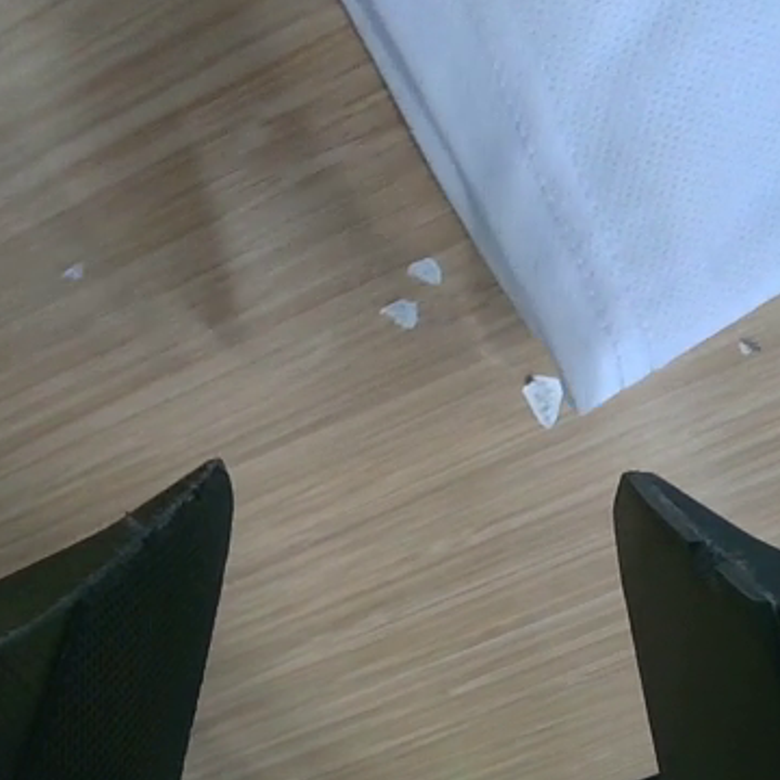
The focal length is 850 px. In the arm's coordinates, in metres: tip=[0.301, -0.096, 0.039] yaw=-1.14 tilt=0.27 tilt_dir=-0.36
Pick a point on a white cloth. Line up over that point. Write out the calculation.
White cloth: pixel (690, 79)
Going straight down, the gripper lands at: (399, 365)
Offset right in the picture: about 0.050 m
Offset up in the picture: about 0.057 m
Picture right, in the arm's axes = (cos(yaw), sin(yaw)) = (cos(-1.14), sin(-1.14)) = (0.418, -0.909)
Picture up, in the arm's axes = (-sin(yaw), cos(yaw)) = (0.909, 0.418)
Move = offset right * picture right + offset up * picture up = 0.050 * (0.418, -0.909) + 0.057 * (0.909, 0.418) = (0.073, -0.022) m
New position = tip + move = (0.301, -0.096) + (0.073, -0.022) = (0.374, -0.118) m
Distance to move = sqrt(0.073^2 + (-0.022)^2) = 0.076 m
Lined up to begin with (within 0.02 m)? 0.076 >= 0.02, so no
